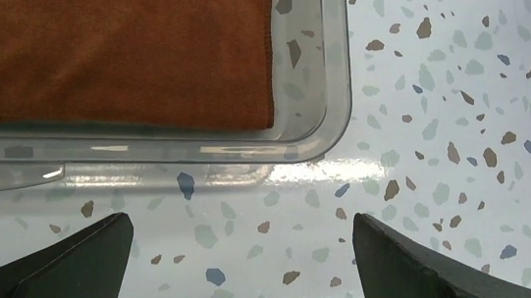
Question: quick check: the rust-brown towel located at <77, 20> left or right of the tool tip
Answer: left

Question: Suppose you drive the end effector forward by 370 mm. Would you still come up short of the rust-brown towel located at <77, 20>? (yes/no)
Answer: no

